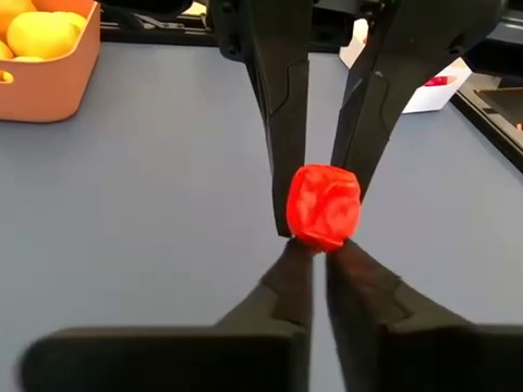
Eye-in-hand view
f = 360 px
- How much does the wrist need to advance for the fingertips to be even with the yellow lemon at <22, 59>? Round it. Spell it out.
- Twenty-four centimetres
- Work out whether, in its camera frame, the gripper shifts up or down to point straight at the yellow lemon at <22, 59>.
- Up
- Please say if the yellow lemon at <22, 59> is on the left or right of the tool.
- Left
